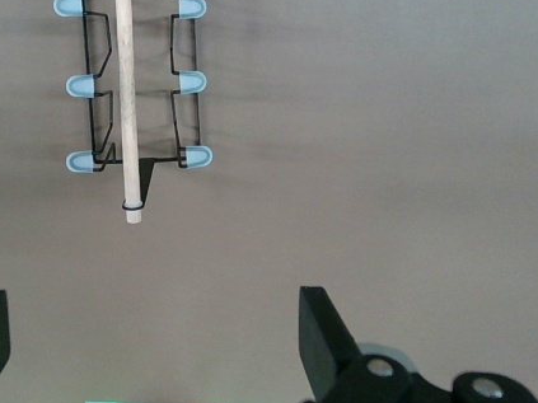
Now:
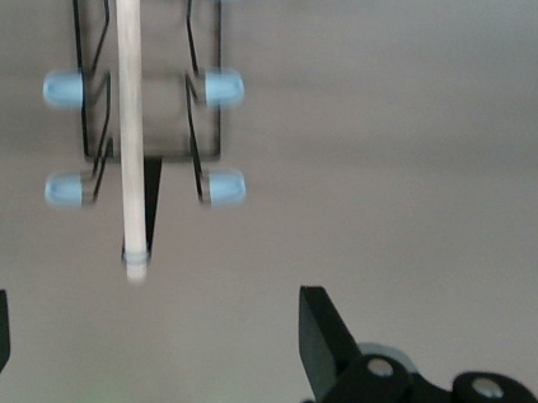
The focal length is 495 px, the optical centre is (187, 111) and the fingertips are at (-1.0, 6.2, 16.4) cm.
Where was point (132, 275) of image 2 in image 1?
[130, 219]
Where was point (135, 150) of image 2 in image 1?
[130, 119]
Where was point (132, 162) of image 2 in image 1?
[129, 131]
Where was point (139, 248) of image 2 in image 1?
[134, 197]
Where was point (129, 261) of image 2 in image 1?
[127, 207]
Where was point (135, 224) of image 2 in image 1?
[131, 178]
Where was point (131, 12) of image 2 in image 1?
[126, 26]
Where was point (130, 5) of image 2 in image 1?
[125, 22]
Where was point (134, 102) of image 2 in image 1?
[128, 85]
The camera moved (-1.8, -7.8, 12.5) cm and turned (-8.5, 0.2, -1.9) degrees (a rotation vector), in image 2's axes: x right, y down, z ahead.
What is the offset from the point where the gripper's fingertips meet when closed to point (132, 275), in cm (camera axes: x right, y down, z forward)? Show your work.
Match in image 1: (130, 219)
Lens distortion: small
With the camera's turn undone = (130, 219) rotated by (8.5, -0.2, 1.9) degrees = (127, 142)
Parallax in y = 142 - 275 = -133 px
Pixels from centre = 142 - 111 = 31 px
Depth = (focal length * move down - pixels from centre * move ahead) / parallax = (495 * (-7.8) - 31 * 12.5) / (-133) = (-3861 - 387.5) / (-133) = -4248.5 / (-133) = 31.9 cm
Right of the camera = (x - centre x) * depth / focal length = (132 - 187) * 31.9 / 495 = -3.5 cm
Down from the camera = (y - centre y) * depth / focal length = (275 - 111) * 31.9 / 495 = 10.6 cm
Offset = (right, down, depth) - fingertips = (-3.5, 10.6, 31.9) - (-1.0, 6.2, 16.4) = (-2.5, 4.4, 15.5) cm
Between the fingers? no
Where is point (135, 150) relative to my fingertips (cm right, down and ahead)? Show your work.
Match in image 1: (130, 119)
Lens distortion: small
With the camera's turn undone = (130, 119) rotated by (8.5, -0.2, 1.9) degrees = (129, 43)
Parallax in y = 43 - 150 = -107 px
Pixels from centre = 43 - 111 = -68 px
Depth = (focal length * move down - pixels from centre * move ahead) / parallax = (495 * (-7.8) - (-68) * 12.5) / (-107) = (-3861 - (-850)) / (-107) = -3011 / (-107) = 28.1 cm
Right of the camera = (x - centre x) * depth / focal length = (135 - 187) * 28.1 / 495 = -3.0 cm
Down from the camera = (y - centre y) * depth / focal length = (150 - 111) * 28.1 / 495 = 2.2 cm
Offset = (right, down, depth) - fingertips = (-3.0, 2.2, 28.1) - (-1.0, 6.2, 16.4) = (-2.0, -4.0, 11.7) cm
Between the fingers? no
